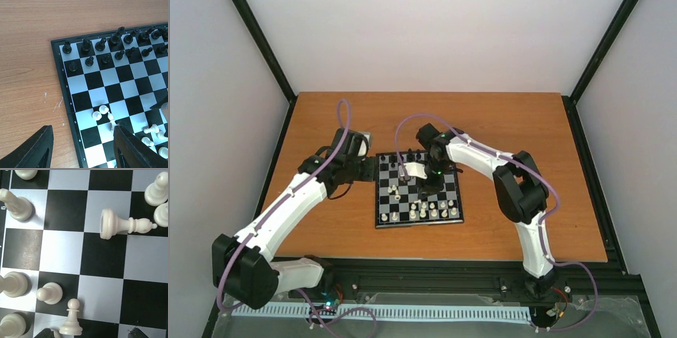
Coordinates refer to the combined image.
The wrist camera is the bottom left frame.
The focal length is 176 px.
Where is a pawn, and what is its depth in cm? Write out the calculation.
Position in the image: (70, 323)
Edge pixels: (70, 299), (70, 335)
Size in the image = 335 − 299 = 36 px
True size ≈ 2.4 cm
Depth = focal length × true size / size in the image = 176 × 2.4 / 36 = 11.7 cm
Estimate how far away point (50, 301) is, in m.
0.123
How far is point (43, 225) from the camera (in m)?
0.134
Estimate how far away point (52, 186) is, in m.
0.134
